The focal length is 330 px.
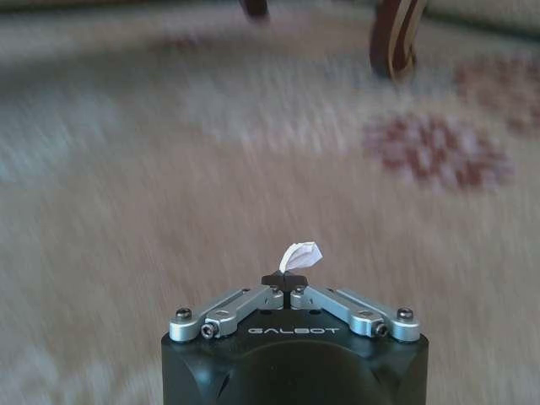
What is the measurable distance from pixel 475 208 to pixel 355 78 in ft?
1.545

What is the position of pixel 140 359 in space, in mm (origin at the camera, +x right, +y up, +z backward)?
(-105, -129, -273)

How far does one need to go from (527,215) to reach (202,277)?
39.6 cm

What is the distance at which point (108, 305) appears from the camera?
312 mm

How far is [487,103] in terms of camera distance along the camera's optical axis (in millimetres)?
661

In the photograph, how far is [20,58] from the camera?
2.728 feet

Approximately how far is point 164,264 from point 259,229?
0.113 metres

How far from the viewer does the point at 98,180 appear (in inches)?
18.26

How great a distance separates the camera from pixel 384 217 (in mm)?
402

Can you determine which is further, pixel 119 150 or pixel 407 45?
pixel 407 45

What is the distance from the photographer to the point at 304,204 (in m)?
0.423

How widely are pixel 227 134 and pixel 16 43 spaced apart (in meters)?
0.813

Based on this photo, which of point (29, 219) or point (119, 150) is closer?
point (29, 219)

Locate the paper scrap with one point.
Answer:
(301, 254)

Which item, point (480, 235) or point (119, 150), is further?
point (119, 150)

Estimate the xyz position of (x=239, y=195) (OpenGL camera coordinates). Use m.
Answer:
(-0.036, 0.012, -0.438)

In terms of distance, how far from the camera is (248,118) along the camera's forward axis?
0.610m

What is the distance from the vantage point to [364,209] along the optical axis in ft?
1.353
